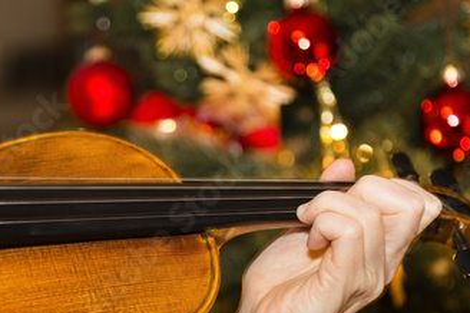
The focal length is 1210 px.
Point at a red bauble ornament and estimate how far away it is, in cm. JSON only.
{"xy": [303, 45], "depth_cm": 94.3}
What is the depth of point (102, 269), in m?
0.722
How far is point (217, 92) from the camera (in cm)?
105.0
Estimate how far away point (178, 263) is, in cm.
73.6
